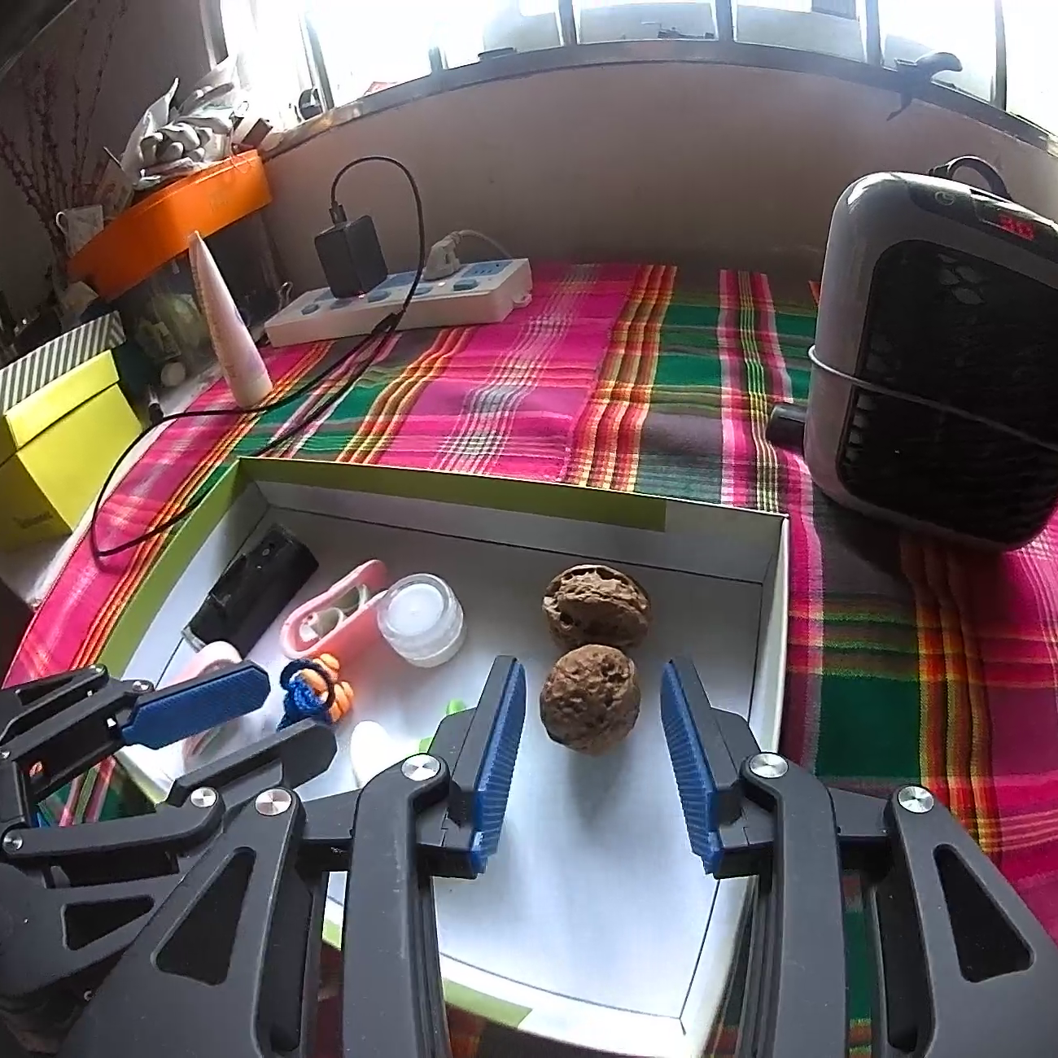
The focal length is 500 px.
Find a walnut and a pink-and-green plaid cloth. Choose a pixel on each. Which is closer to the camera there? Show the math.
Walnut: pixel (589, 699), depth ≈ 12.4 cm
Pink-and-green plaid cloth: pixel (589, 373), depth ≈ 27.1 cm
Comparison: 12.4 < 27.1
Closer to the camera: walnut
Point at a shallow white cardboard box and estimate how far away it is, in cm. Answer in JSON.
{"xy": [593, 934], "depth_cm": 10.3}
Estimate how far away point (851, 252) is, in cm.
11.8
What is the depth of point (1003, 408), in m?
0.115
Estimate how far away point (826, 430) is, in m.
0.164
